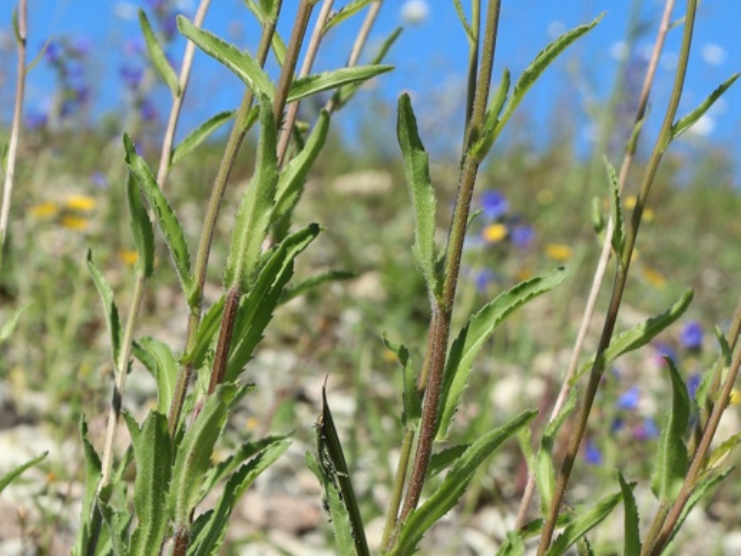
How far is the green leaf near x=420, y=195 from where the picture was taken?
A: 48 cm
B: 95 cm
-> A
